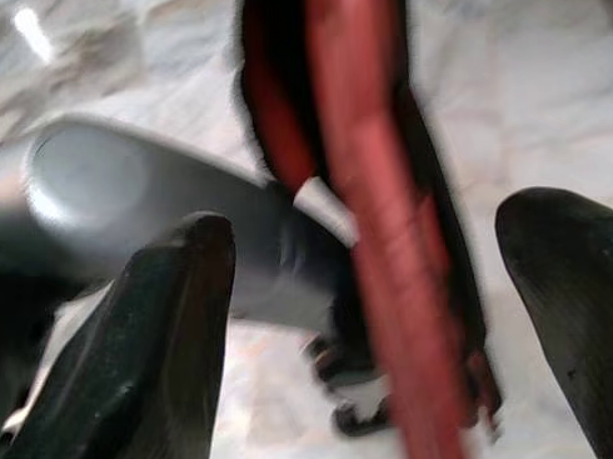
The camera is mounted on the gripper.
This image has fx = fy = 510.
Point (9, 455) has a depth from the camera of six centimetres.
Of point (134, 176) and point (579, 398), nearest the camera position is point (579, 398).
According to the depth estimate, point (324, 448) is seventy-four centimetres from the camera.
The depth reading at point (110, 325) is six centimetres.
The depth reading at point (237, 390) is eighty-two centimetres.
